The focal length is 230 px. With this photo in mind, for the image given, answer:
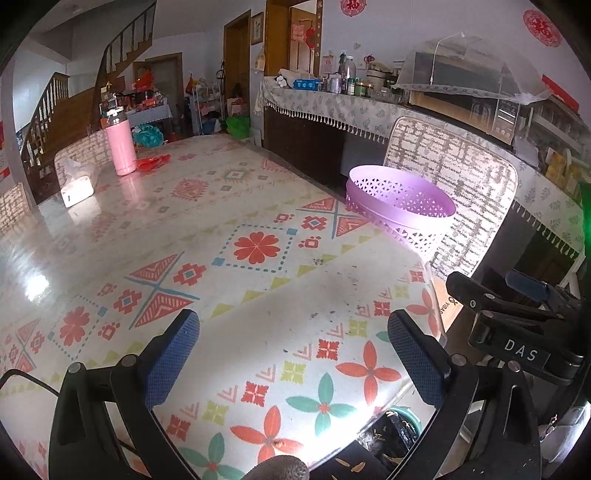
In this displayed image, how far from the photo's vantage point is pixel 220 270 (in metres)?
0.23

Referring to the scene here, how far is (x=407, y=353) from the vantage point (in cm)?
8.0

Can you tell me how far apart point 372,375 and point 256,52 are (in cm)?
328.2

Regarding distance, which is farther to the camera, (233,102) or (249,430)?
(233,102)

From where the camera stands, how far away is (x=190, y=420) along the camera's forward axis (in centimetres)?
11.5

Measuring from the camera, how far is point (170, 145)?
2.067 ft

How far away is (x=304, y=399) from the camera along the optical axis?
5.41 inches

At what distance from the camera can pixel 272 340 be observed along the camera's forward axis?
175 mm

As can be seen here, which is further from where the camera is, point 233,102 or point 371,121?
point 233,102

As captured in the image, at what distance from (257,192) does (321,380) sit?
0.30 meters

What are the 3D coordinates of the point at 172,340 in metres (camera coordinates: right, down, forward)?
(-0.050, 0.039, 0.077)

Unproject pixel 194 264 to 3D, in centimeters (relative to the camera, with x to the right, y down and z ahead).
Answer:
(-11.1, 2.1, 23.6)

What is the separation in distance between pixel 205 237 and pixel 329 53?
2.04m

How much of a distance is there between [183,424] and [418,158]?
729mm

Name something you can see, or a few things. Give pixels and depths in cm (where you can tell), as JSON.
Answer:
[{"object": "pink bottle", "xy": [120, 146], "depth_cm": 40.4}, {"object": "patterned tablecloth", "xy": [236, 281], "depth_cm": 22.1}, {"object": "tissue pack", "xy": [78, 185]}, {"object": "red wrapper", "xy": [153, 161], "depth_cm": 46.9}]

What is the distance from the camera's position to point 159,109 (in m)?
2.11

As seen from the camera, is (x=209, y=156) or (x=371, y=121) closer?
(x=209, y=156)

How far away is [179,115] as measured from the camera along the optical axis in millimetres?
3569
